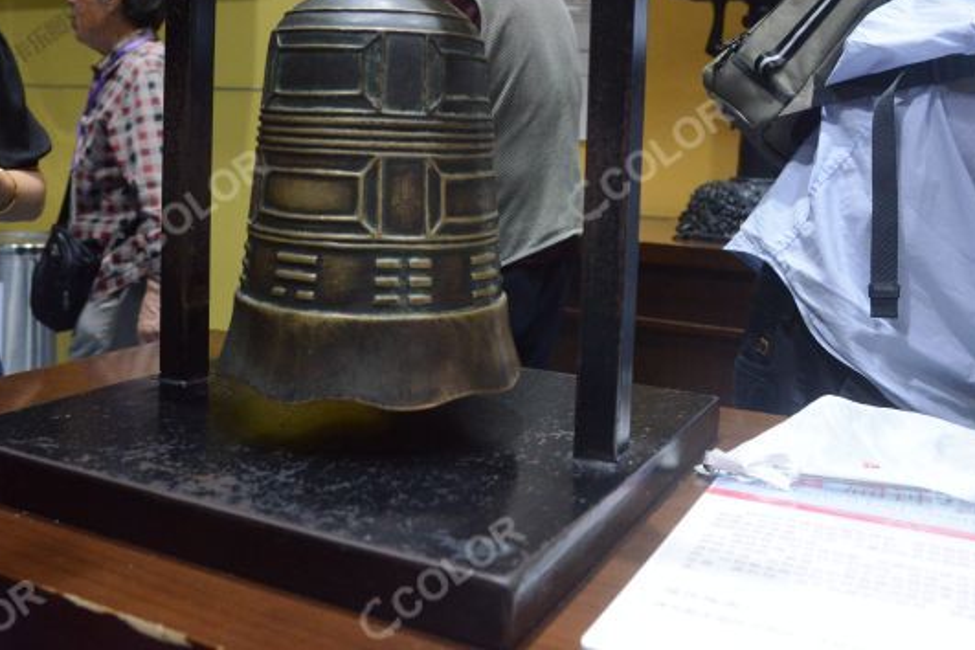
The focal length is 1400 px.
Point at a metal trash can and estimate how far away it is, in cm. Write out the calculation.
Position in the image: (15, 300)
Edge pixels: (8, 232), (22, 371)
Size in the image = sqrt((22 - 8)^2 + (371 - 232)^2) = 140 px
Actual size ≈ 28.5 cm
Depth = focal length * actual size / size in the image = 1400 * 28.5 / 140 = 285.0 cm
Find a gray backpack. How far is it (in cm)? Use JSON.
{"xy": [838, 4], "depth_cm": 148.6}
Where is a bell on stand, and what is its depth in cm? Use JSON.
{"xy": [373, 202], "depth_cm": 123.4}
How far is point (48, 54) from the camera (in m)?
3.145
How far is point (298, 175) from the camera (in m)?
1.255
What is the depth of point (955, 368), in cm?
139.8
